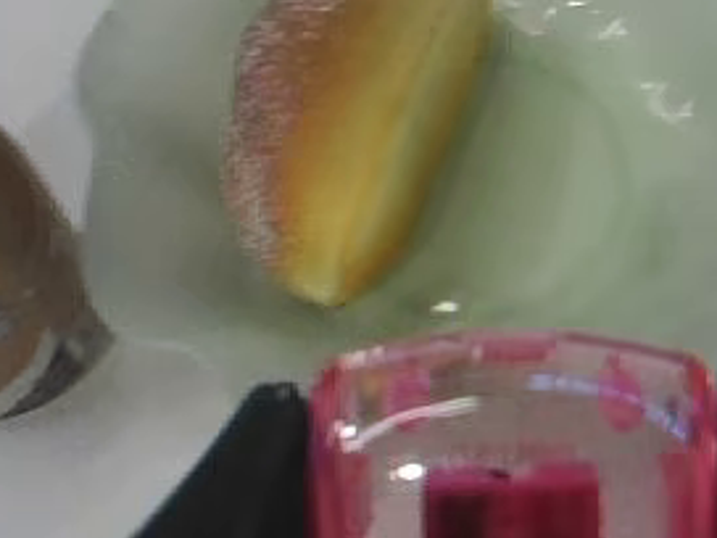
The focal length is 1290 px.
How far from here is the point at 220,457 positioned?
10.5cm

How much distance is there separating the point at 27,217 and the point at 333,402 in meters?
0.23

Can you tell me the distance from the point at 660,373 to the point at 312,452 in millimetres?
32

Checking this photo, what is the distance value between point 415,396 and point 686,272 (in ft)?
0.86

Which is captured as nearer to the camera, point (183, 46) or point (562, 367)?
point (562, 367)

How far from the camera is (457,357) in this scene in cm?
12.0

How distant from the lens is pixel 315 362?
364 millimetres

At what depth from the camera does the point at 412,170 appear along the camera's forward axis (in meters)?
0.35

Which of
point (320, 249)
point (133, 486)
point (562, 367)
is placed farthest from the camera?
point (133, 486)

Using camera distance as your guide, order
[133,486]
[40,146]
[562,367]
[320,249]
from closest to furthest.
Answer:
1. [562,367]
2. [320,249]
3. [133,486]
4. [40,146]

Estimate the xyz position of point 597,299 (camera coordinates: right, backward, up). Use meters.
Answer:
(0.069, -0.374, -0.009)

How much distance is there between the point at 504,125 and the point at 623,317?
7.6cm

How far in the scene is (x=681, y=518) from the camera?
0.11m

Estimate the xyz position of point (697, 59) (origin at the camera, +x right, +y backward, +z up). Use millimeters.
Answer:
(104, -386, 64)

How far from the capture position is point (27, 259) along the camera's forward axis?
33.6cm

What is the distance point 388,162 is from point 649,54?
10.8 centimetres

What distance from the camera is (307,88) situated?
347 mm

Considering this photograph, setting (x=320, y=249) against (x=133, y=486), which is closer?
(x=320, y=249)

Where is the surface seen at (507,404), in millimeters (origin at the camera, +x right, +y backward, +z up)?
(14, -118, -12)

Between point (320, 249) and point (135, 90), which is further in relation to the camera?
point (135, 90)

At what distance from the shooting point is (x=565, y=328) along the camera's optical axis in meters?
0.37

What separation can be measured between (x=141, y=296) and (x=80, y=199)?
82 mm

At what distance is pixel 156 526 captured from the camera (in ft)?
0.31
